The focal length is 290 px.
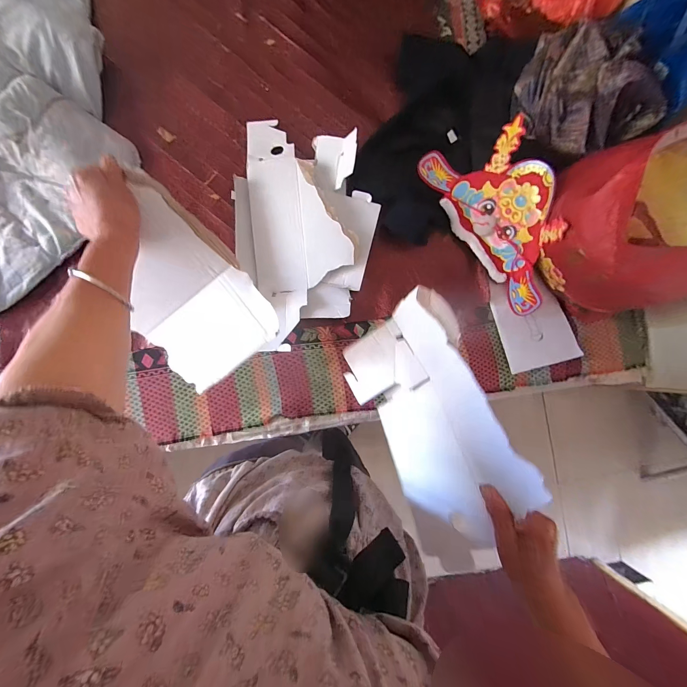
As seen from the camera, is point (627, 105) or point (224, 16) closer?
point (627, 105)

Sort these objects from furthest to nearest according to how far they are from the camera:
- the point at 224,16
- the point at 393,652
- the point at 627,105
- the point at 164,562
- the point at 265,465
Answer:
the point at 224,16
the point at 627,105
the point at 265,465
the point at 393,652
the point at 164,562

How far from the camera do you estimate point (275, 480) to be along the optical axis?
406 mm

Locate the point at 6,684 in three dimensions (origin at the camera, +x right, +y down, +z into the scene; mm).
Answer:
(-131, 132, 114)

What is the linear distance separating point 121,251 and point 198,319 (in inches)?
5.03

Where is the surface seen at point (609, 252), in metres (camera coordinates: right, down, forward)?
(0.463, -0.158, 0.510)

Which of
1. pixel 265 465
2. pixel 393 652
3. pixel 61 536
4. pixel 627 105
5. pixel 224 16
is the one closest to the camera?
pixel 61 536

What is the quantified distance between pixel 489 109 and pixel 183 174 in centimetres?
75.6

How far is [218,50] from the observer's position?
0.723 m

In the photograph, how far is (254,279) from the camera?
69.3cm

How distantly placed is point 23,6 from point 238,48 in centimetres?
41.5

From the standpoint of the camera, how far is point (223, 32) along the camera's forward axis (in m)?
0.728

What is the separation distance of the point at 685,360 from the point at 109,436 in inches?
46.60

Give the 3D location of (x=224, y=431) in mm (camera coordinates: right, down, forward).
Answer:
(-272, 200, 668)

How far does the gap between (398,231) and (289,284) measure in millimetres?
297

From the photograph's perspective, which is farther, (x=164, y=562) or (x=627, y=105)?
(x=627, y=105)

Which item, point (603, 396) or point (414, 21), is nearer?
point (414, 21)

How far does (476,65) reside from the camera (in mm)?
716

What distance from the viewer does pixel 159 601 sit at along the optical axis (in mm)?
170

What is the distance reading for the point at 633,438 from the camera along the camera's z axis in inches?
49.63

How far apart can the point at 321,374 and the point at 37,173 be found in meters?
0.753

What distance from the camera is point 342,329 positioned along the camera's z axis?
70.2 centimetres

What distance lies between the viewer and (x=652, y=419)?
122.1 centimetres
